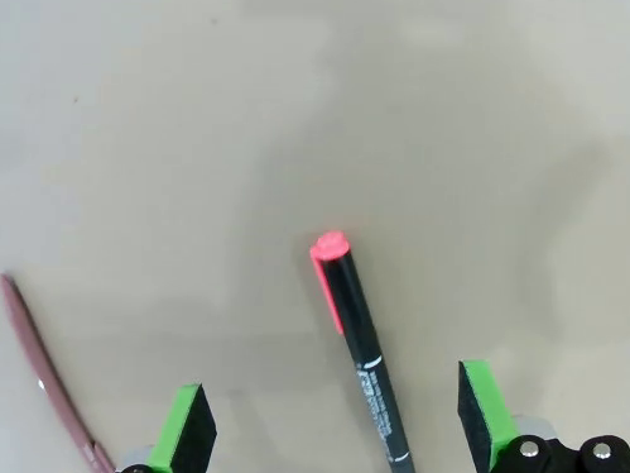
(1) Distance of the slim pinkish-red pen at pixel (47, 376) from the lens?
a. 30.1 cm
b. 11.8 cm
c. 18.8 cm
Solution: c
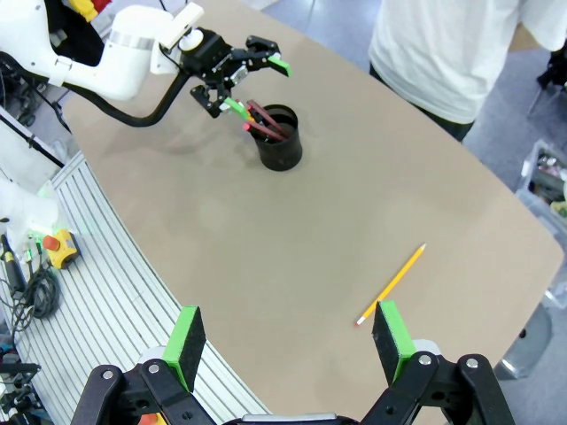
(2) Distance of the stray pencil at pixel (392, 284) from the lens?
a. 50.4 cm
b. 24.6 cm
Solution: a
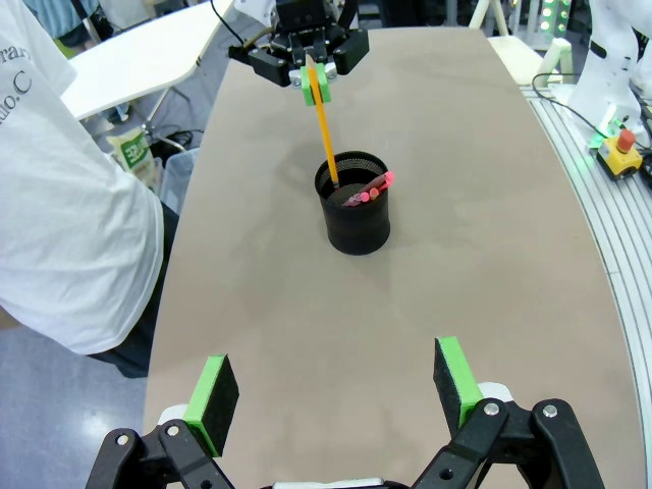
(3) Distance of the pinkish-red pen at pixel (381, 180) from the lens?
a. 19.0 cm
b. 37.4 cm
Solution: b
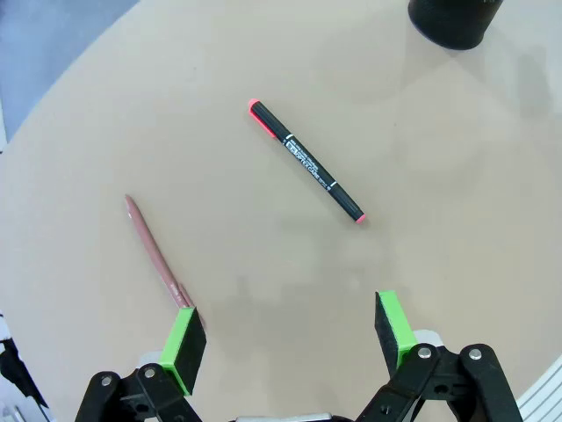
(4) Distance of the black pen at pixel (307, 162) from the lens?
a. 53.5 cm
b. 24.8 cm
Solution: b
